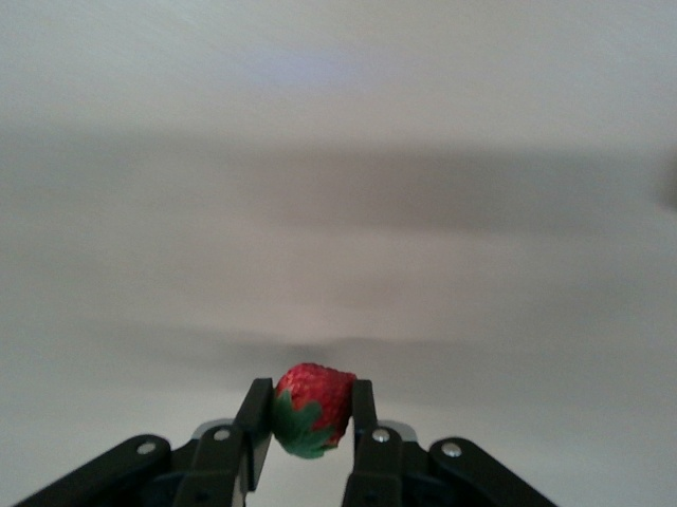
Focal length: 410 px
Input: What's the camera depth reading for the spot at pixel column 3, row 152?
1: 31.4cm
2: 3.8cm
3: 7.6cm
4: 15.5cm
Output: 4
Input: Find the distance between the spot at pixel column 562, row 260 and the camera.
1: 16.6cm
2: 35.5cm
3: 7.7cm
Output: 1
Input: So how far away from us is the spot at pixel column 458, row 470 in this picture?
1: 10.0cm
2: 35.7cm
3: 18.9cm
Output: 1
